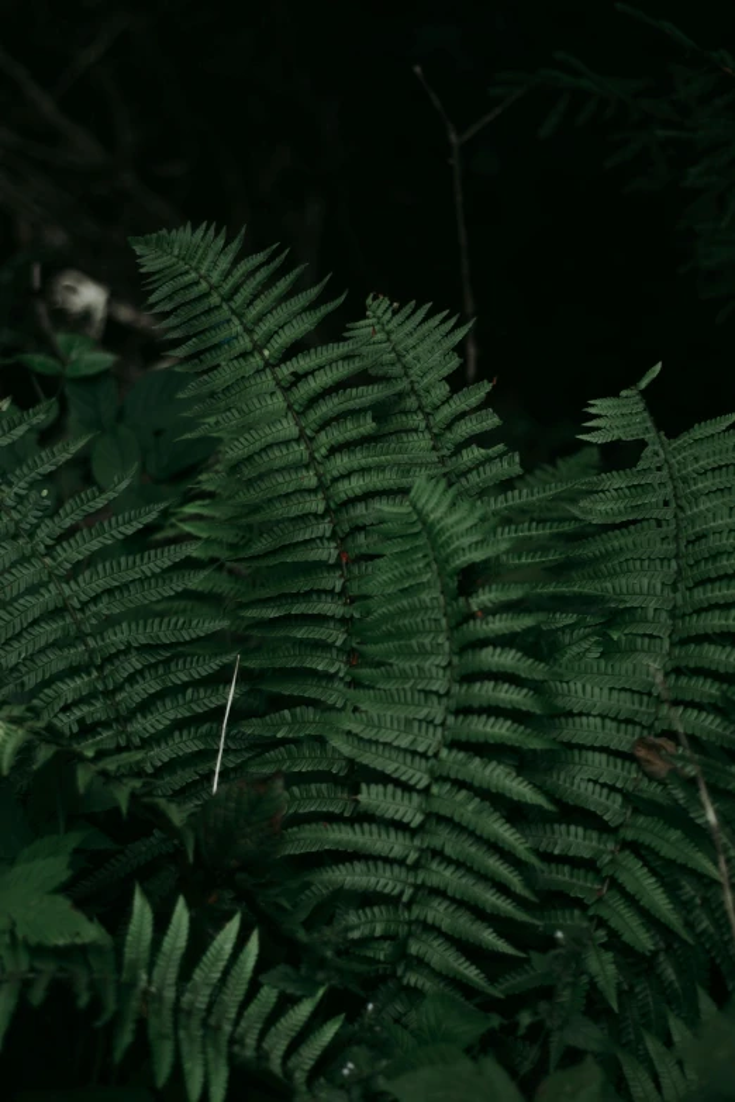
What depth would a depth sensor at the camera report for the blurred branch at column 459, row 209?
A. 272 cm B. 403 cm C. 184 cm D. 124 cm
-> C
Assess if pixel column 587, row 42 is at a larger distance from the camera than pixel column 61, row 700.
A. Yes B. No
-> A
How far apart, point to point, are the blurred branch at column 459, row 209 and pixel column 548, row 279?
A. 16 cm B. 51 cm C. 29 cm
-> B
